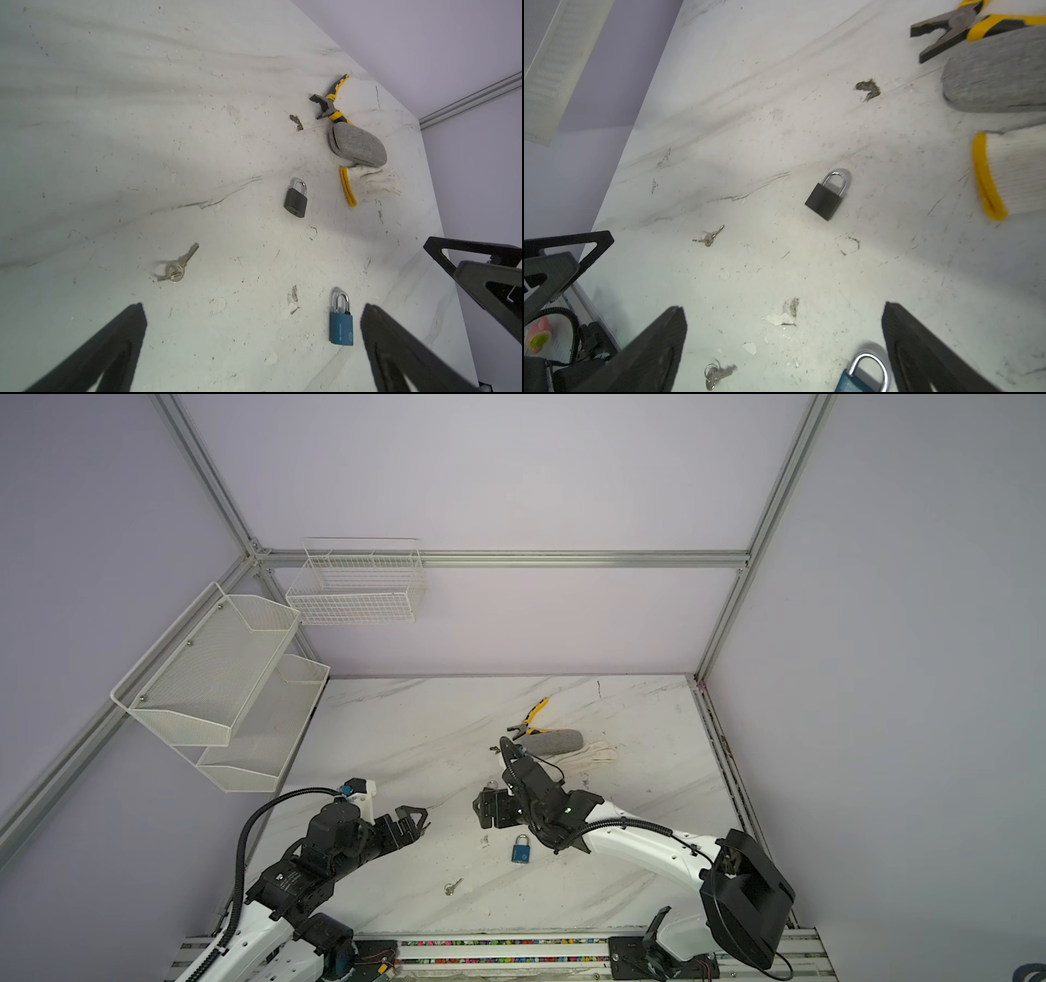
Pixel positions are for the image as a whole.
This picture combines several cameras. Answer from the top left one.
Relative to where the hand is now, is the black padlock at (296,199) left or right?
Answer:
Right!
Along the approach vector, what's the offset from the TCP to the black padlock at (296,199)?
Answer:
I'd say 0.21 m.
